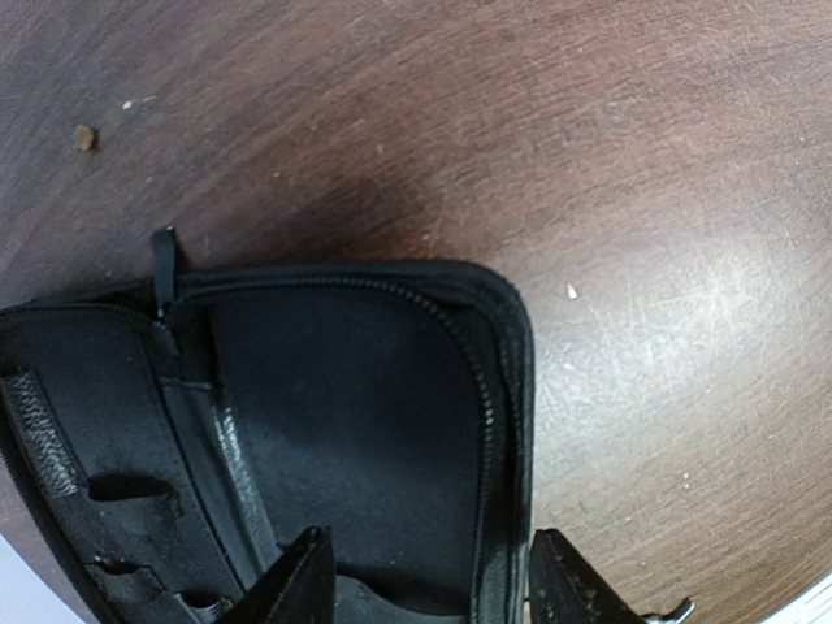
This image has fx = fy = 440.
To line the gripper up with the black case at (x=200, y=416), it needs to move 3 inches left.
The black case is at a depth of 5 inches.
